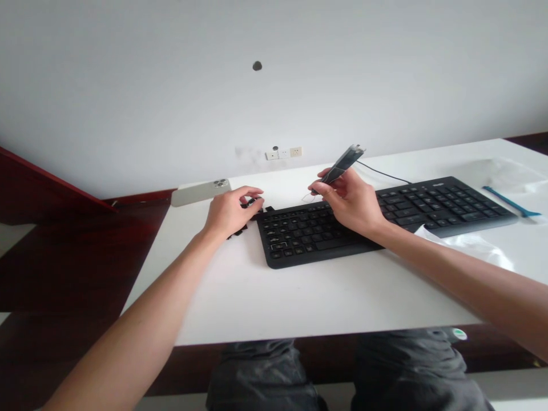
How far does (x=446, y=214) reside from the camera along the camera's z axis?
1.025ft

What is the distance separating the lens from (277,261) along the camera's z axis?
11.79 inches

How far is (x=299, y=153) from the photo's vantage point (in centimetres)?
128.4

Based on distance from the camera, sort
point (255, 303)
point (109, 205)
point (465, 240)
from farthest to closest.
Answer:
point (109, 205)
point (465, 240)
point (255, 303)

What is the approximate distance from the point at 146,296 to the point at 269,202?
298mm

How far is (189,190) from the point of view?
18.57 inches

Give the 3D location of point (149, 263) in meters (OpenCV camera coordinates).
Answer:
(-0.245, 0.151, 0.343)

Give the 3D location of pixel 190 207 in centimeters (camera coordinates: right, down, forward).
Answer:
(-21.5, 0.6, 44.8)

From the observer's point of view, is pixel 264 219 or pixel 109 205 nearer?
pixel 264 219

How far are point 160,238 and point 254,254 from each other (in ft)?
0.756

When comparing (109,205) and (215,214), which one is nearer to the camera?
(215,214)

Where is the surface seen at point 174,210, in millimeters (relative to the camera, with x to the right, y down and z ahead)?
(-256, 15, 447)

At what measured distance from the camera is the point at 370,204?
0.830 feet

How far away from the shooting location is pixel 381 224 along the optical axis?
25.2 centimetres

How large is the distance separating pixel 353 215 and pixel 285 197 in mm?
191

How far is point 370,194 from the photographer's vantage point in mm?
257

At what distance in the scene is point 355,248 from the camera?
11.86 inches

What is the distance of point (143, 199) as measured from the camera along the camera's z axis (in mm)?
1681

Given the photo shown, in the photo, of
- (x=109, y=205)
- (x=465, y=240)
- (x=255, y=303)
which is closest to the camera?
(x=255, y=303)

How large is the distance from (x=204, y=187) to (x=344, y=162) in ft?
1.206

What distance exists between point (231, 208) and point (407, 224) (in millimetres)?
308

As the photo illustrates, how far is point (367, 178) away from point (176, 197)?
0.485m

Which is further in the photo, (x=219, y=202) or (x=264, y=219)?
(x=264, y=219)
